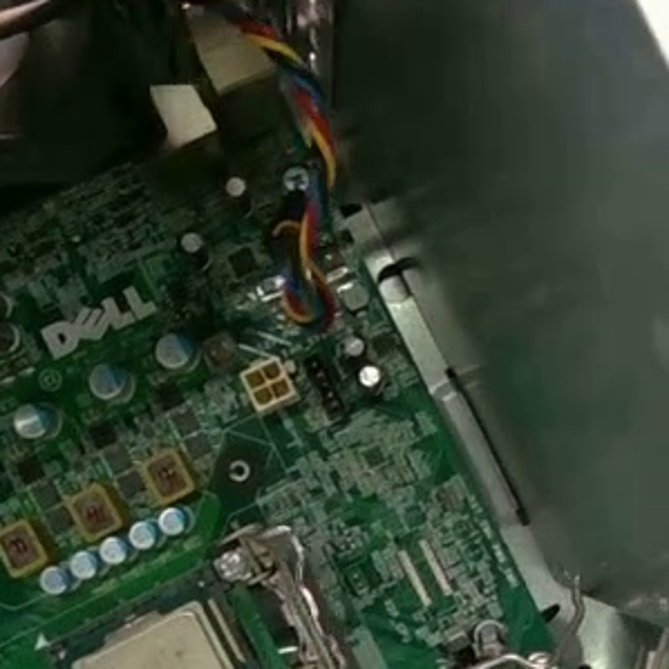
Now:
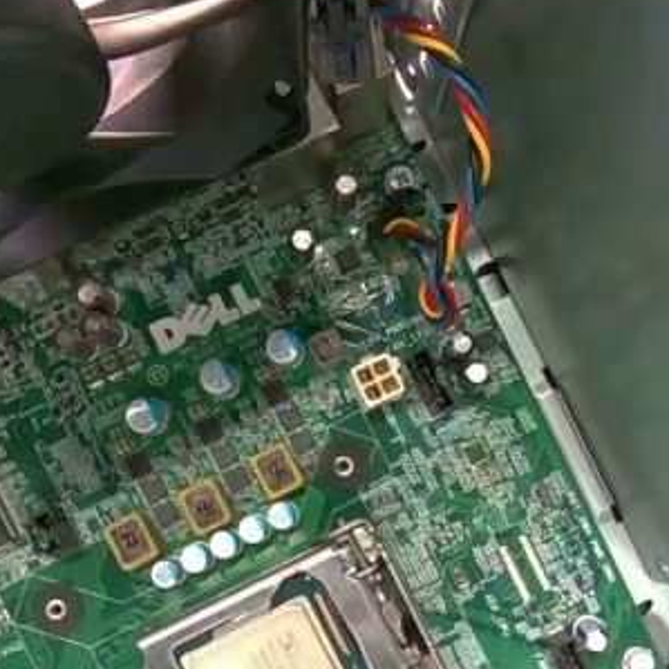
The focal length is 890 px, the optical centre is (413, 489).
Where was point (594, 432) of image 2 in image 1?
[496, 435]
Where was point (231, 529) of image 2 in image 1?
[122, 535]
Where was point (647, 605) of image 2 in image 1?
[553, 610]
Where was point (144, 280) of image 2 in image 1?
[35, 284]
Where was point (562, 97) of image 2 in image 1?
[416, 97]
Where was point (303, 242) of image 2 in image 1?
[193, 245]
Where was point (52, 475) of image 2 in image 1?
out of view
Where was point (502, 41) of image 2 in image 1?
[365, 40]
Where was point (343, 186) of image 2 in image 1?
[233, 189]
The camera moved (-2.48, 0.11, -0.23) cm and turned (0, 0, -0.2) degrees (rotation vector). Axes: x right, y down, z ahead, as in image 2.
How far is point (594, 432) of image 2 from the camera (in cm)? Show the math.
In image 1: (496, 435)
Lens distortion: small
Corrected for the turn = (496, 435) rotated by (0, 0, 0.2) degrees = (496, 435)
Disparity in x = 496 - 594 = -98 px
Pixels from centre = 496 - 413 = 83 px
Depth = (focal length × move right - pixels from centre × move ahead) / disparity = (890 × (-2.48) - 83 × (-0.23)) / (-98) = (-2207.2 - (-19.09)) / (-98) = -2188.11 / (-98) = 22.3 cm
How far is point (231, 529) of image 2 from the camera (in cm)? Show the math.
In image 1: (122, 535)
Lens distortion: small
Corrected for the turn = (122, 535) rotated by (0, 0, 0.2) degrees = (122, 534)
Disparity in x = 122 - 231 = -109 px
Pixels from centre = 122 - 413 = -291 px
Depth = (focal length × move right - pixels from centre × move ahead) / disparity = (890 × (-2.48) - (-291) × (-0.23)) / (-109) = (-2207.2 - 66.93) / (-109) = -2274.13 / (-109) = 20.9 cm
